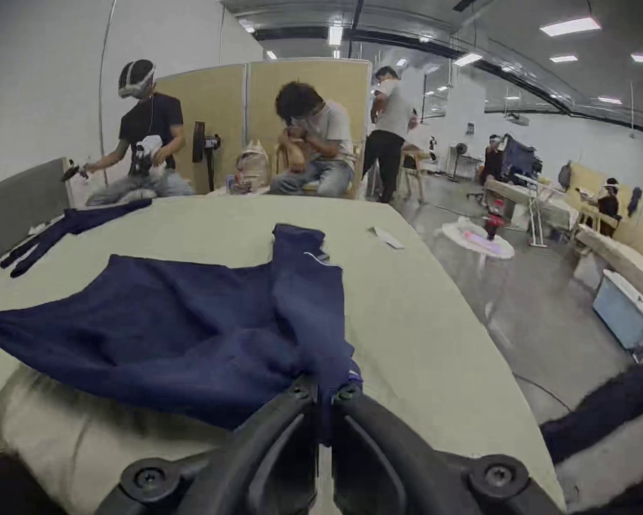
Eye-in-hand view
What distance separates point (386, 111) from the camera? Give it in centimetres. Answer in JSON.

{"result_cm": 211}

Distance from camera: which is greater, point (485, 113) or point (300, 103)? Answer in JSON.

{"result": "point (485, 113)"}

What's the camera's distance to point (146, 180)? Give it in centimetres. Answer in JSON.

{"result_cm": 120}

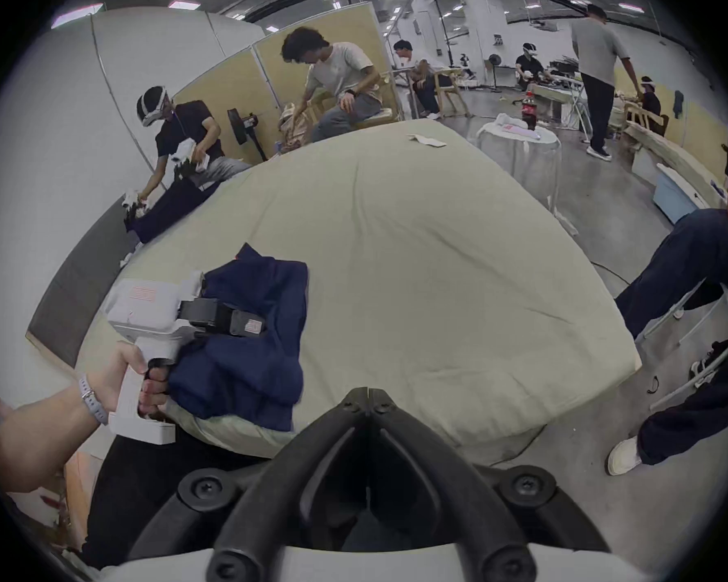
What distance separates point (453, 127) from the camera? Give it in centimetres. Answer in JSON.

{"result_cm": 214}

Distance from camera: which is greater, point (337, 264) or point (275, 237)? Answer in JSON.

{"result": "point (275, 237)"}

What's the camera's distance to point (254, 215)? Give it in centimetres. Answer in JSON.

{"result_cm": 56}

